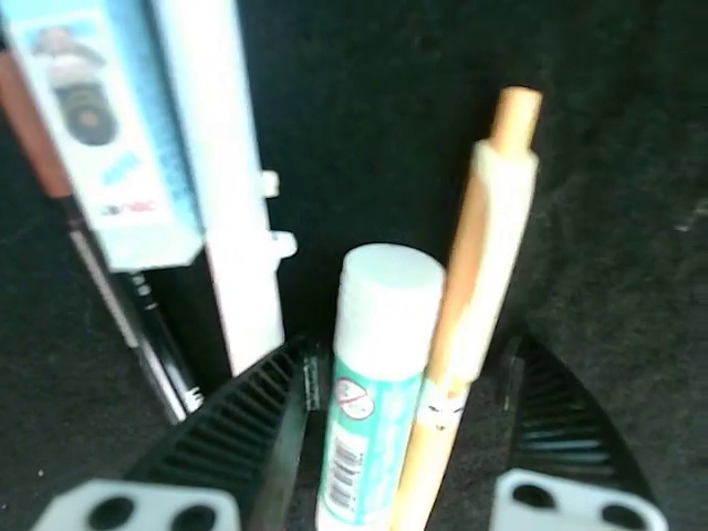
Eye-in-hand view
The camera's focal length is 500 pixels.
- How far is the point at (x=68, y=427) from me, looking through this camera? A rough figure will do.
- Maybe 16 centimeters.
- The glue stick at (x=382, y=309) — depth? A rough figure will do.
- 12 centimeters, roughly.
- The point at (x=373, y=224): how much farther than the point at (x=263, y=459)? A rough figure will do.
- Approximately 4 centimeters.
